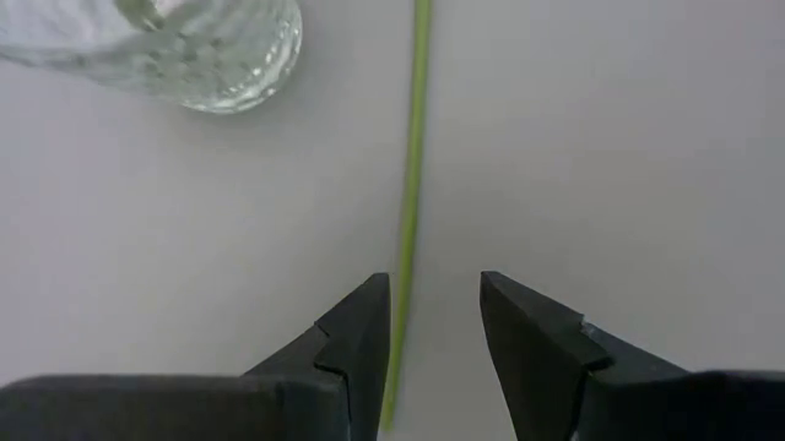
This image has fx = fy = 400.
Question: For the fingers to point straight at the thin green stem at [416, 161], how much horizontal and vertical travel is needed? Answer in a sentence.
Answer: Getting the TCP in line with the thin green stem at [416, 161] takes 0.1 inches to the left and 1.1 inches up.

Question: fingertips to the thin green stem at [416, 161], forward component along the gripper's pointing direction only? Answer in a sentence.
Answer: Along where the gripper points, the separation between its tips and the thin green stem at [416, 161] is 1.9 inches.

